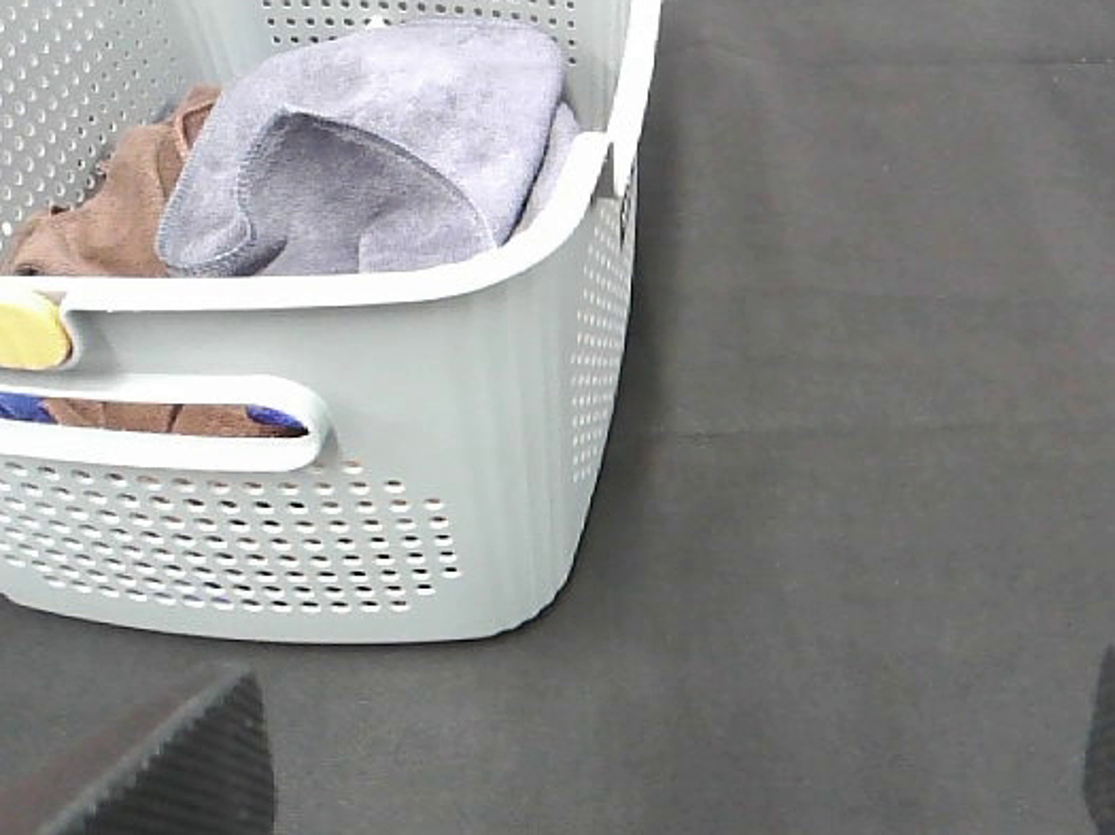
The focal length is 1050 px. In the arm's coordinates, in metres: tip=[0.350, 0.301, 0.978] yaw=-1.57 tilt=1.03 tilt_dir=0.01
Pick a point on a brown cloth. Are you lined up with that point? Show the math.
Brown cloth: at (94, 213)
Spot straight below the gripper: below the image
Gap right in the image ≈ -0.247 m
Gap up in the image ≈ 0.311 m
Image right, in the arm's axes = (cos(yaw), sin(yaw)) = (cos(-1.57), sin(-1.57)) = (0.001, -1.000)
Image up, in the arm's axes = (-sin(yaw), cos(yaw)) = (1.000, 0.001)
Move = gap right · image right + gap up · image up = -0.247 · (0.001, -1.000) + 0.311 · (1.000, 0.001) = (0.311, 0.247) m
Goal = tip + move = (0.350, 0.301) + (0.311, 0.247) = (0.661, 0.548) m
Length of the move = √(0.311² + 0.247²) = 0.397 m
Lined up (within 0.02 m)? 0.397 ≥ 0.02, so no
